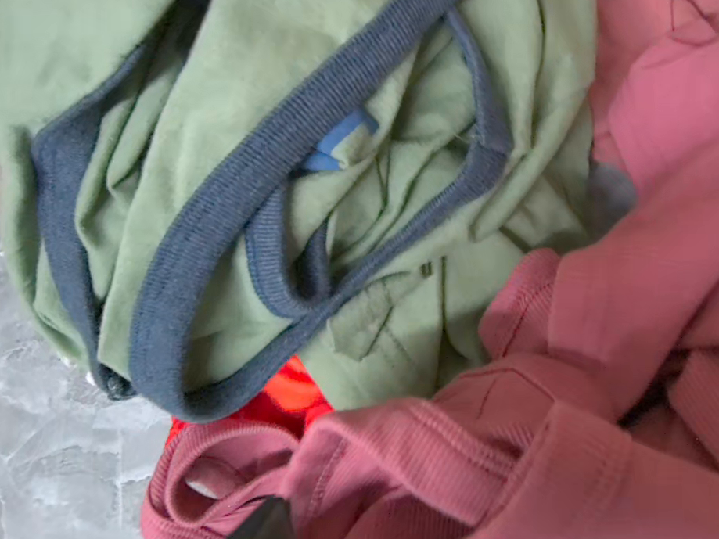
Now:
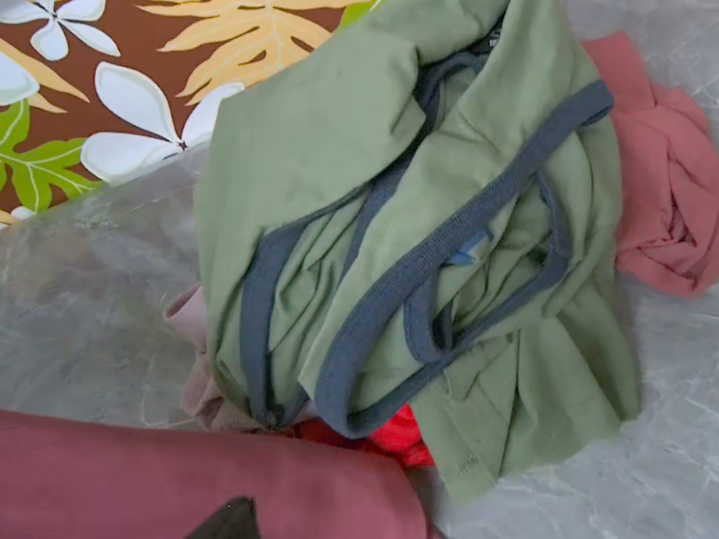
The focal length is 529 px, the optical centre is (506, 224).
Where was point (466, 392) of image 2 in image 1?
[369, 345]
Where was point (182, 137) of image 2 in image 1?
hidden
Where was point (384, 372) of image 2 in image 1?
[243, 329]
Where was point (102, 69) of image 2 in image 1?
out of view
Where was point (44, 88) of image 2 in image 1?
out of view
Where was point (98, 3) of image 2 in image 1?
out of view
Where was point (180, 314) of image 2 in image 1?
hidden
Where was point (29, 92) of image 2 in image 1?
out of view
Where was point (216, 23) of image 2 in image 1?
out of view
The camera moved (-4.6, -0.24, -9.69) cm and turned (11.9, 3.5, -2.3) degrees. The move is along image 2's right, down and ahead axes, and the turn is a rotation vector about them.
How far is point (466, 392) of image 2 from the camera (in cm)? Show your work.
Same point in image 1: (369, 345)
Lens distortion: small, but non-square pixels can throw off triangulation
Depth by eye ≈ 28.4 cm
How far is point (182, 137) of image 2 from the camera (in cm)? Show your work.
Same point in image 1: hidden, so can't triangulate
Depth by eye ≈ 62.3 cm
